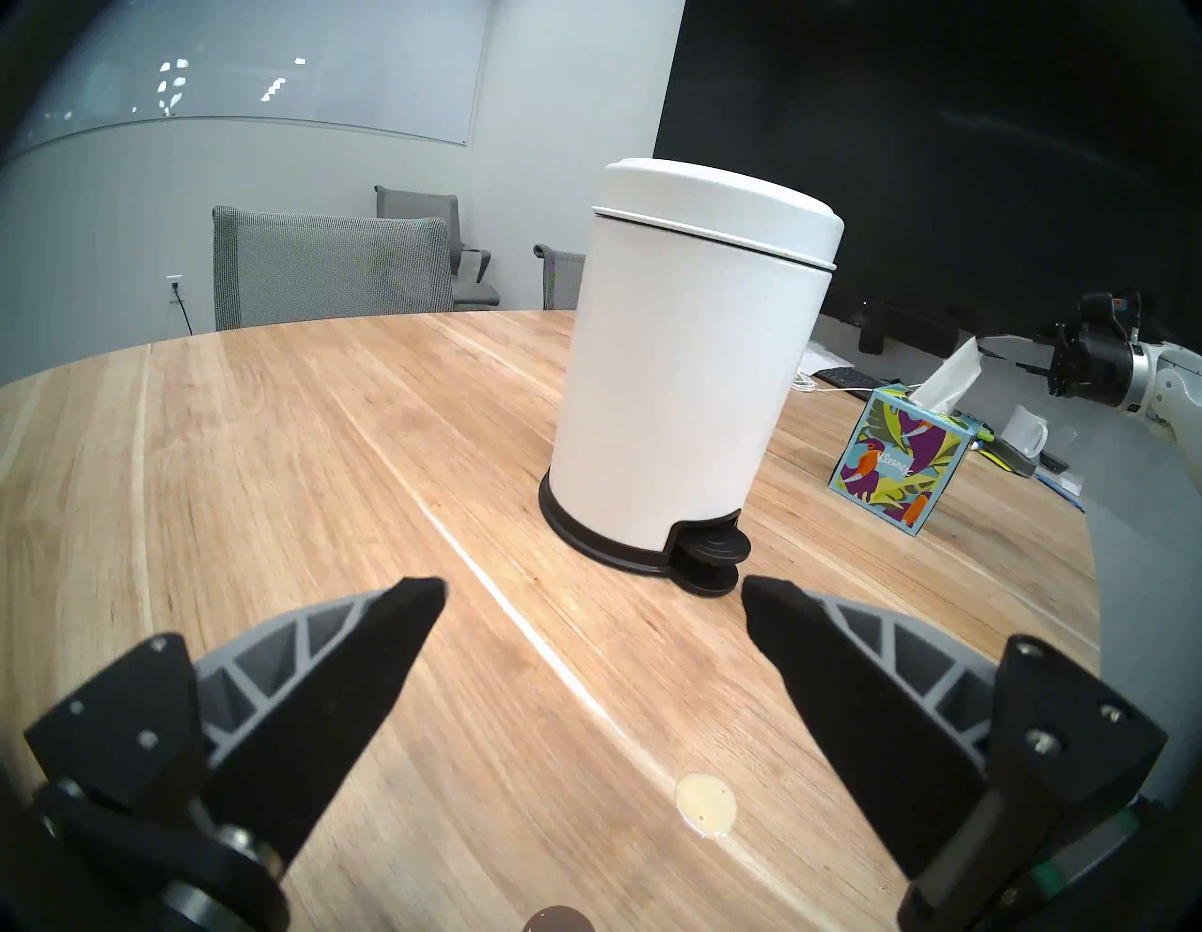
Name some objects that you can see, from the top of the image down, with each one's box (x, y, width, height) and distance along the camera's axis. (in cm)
- white pedal trash can: [539, 158, 304, 437], 25.1 cm
- gray mesh office chair: [375, 185, 125, 122], 208.5 cm
- gray mesh office chair: [213, 206, 240, 124], 72.2 cm
- gray mesh office chair: [533, 244, 52, 66], 114.2 cm
- black keyboard: [814, 367, 79, 35], 101.1 cm
- colorful tissue box: [829, 385, 151, 150], 47.4 cm
- white mug: [1001, 405, 47, 54], 84.4 cm

